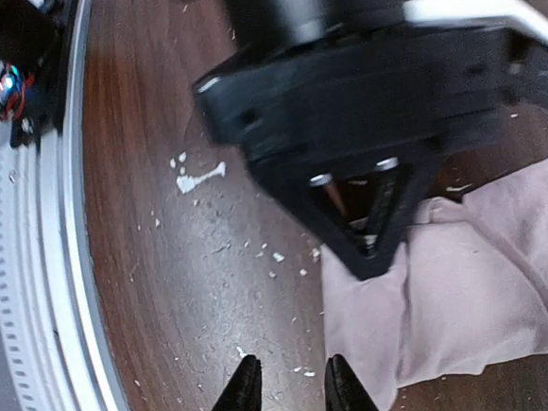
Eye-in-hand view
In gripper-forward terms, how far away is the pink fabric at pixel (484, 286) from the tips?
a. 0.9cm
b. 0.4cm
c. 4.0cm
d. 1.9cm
c
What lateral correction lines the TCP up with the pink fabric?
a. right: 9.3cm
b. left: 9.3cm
a
